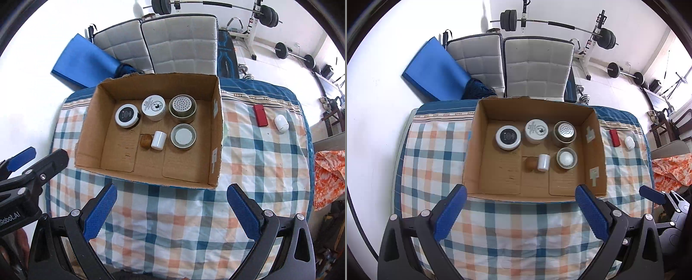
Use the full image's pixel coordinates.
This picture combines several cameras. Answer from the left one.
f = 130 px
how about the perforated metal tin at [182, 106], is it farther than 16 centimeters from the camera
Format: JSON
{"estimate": true}
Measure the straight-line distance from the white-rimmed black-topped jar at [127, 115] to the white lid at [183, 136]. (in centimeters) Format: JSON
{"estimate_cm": 17.0}
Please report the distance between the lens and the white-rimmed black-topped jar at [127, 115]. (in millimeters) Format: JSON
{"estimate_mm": 359}
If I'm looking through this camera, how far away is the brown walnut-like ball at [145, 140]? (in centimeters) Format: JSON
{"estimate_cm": 34.6}
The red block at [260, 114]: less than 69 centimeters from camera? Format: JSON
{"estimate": true}
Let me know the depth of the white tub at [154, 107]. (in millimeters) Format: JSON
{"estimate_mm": 344}
